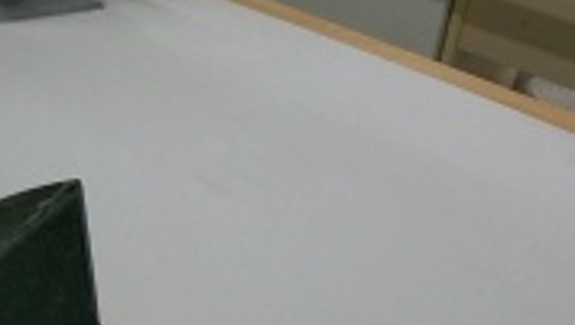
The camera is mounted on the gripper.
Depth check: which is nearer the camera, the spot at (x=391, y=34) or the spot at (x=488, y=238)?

The spot at (x=488, y=238) is closer to the camera.

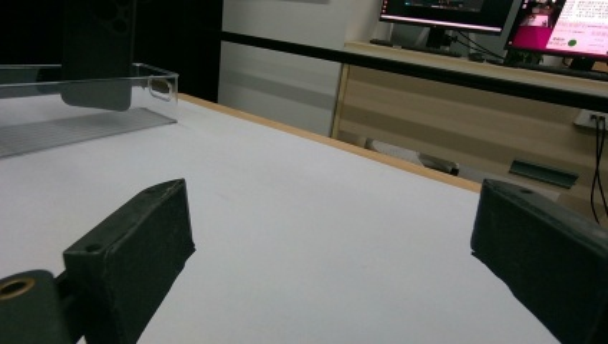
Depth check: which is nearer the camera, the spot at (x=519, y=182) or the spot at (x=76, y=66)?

The spot at (x=76, y=66) is closer to the camera.

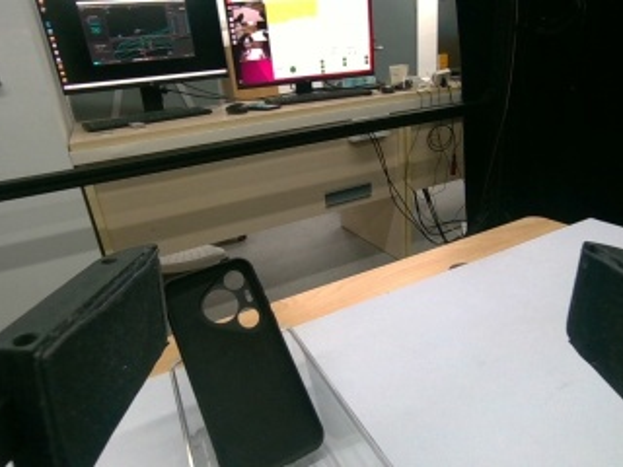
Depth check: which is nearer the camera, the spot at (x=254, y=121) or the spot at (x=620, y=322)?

The spot at (x=620, y=322) is closer to the camera.

